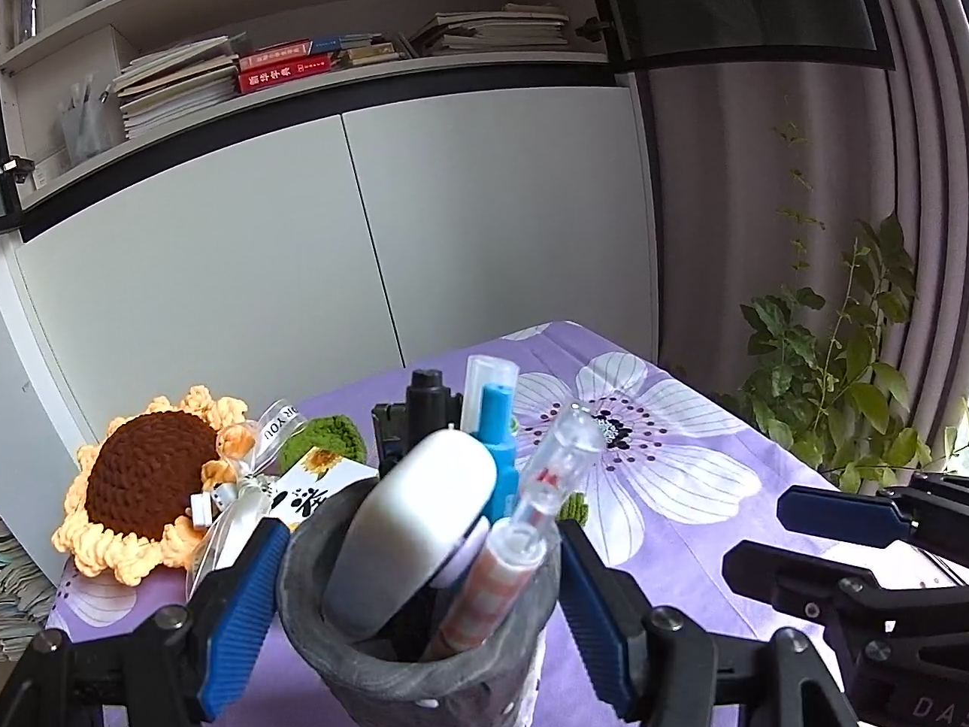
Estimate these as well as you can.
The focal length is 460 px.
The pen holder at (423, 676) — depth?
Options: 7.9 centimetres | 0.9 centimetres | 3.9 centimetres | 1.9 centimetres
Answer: 7.9 centimetres
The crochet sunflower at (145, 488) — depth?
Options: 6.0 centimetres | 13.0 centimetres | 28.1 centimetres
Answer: 28.1 centimetres
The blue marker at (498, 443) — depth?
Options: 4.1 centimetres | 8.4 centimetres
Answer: 8.4 centimetres
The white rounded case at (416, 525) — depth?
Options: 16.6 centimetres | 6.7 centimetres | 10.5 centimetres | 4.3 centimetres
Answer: 6.7 centimetres
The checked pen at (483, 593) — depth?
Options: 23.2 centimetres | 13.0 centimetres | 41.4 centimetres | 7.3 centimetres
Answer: 7.3 centimetres
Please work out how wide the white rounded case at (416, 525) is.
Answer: 1.6 centimetres
